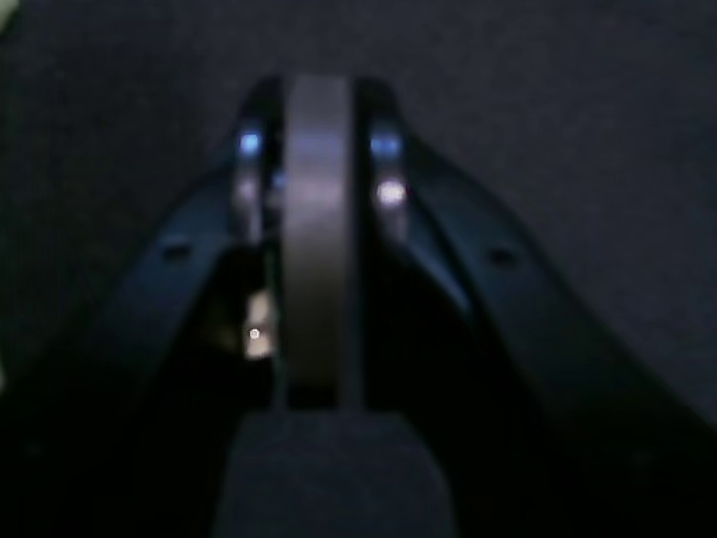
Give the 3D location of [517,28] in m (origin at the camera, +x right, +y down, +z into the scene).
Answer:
(0.042, -0.063, 0.196)

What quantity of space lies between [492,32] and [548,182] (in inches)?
1.64

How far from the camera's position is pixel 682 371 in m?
0.21

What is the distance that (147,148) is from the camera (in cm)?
18.1

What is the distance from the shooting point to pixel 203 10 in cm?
18.2

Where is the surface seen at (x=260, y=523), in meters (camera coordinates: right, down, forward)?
(-0.024, 0.061, 0.189)

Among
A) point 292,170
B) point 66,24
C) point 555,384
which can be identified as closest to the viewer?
point 555,384

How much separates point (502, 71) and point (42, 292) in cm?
12.6

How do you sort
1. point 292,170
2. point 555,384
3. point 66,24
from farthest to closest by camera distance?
point 66,24 → point 292,170 → point 555,384

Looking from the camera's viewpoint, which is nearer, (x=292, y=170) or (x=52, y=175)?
(x=292, y=170)

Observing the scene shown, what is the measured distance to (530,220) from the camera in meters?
0.20

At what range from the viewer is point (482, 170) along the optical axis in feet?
0.64

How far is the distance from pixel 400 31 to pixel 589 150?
59 millimetres

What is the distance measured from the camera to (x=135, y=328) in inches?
2.75

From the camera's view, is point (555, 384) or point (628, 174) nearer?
point (555, 384)

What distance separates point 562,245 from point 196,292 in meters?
0.14

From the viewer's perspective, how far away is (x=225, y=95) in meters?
0.18

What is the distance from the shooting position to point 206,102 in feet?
0.60

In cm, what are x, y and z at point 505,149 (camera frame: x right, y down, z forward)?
(3.8, -3.1, 19.6)

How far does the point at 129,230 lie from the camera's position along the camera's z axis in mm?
180

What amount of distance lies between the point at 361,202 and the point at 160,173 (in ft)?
0.34
